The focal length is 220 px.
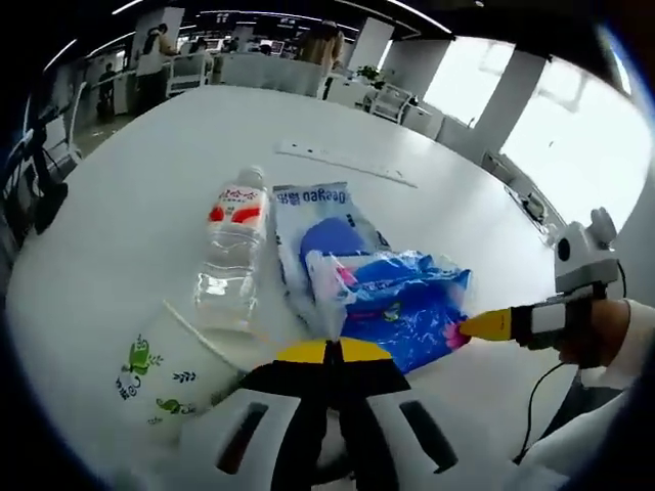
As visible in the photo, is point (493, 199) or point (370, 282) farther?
point (493, 199)

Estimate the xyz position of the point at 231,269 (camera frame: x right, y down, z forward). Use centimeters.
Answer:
(-6.8, 1.7, 13.2)

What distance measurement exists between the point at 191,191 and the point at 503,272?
1.794 ft

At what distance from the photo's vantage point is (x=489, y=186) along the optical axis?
0.786 m

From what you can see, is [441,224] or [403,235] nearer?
[403,235]

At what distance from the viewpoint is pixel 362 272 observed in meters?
0.160

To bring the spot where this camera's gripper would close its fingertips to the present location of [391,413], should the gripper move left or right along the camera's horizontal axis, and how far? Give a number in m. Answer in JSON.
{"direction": "right", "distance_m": 0.020}

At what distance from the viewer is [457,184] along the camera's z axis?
0.566 metres

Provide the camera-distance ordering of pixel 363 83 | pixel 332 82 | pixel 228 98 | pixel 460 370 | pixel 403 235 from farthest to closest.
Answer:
pixel 363 83 → pixel 332 82 → pixel 228 98 → pixel 403 235 → pixel 460 370

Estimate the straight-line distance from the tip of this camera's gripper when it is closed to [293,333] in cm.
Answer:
5.4

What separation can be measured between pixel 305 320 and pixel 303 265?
0.052m

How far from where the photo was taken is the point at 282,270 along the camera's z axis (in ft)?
0.612

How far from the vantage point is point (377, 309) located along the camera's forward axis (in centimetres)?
13.8

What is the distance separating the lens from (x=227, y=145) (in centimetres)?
31.7

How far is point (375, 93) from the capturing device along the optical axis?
2.493 meters

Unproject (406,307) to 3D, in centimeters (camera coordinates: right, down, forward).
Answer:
(5.6, 5.0, 15.6)

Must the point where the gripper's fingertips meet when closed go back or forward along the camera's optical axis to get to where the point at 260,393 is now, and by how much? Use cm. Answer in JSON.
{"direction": "back", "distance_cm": 6.6}

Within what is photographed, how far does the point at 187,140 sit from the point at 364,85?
9.741 feet

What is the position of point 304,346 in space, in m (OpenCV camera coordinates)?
(-0.015, 0.052, 0.100)

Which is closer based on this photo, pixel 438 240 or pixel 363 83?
pixel 438 240

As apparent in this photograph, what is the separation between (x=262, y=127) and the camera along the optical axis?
40.4 centimetres

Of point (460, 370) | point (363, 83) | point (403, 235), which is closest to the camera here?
point (460, 370)

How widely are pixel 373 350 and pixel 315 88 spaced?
1.050m

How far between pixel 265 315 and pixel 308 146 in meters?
0.334

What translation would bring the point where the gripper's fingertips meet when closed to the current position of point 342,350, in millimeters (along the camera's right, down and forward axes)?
(7, 2, -27)

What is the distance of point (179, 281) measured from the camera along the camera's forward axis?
0.154 metres

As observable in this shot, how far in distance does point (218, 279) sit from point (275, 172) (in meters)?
0.219
